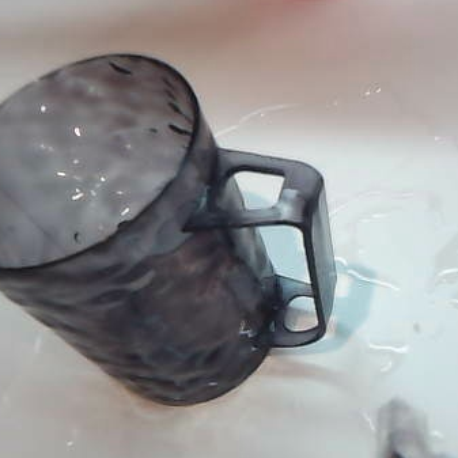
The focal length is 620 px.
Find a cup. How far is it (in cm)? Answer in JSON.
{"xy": [91, 201], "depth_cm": 21.8}
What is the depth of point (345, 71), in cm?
29.5
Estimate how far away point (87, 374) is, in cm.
24.1
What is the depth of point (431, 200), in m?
0.238
